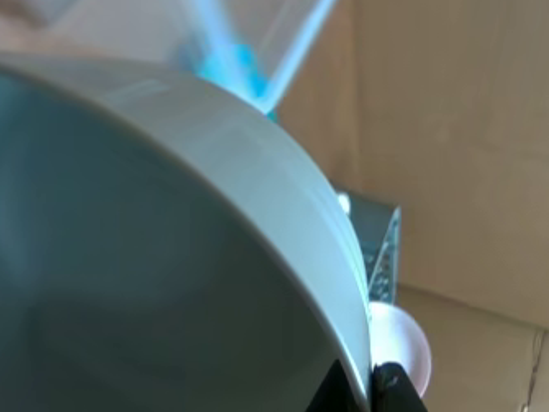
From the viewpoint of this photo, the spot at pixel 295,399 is 137 millimetres away.
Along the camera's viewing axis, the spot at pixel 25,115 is 126 millimetres out.
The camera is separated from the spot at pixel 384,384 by 76 millimetres.
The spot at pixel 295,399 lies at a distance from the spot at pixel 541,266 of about 969 millimetres.
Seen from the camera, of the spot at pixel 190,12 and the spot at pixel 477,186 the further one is the spot at pixel 477,186.
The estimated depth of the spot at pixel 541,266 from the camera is 961 millimetres.
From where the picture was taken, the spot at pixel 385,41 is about 654 millimetres away.
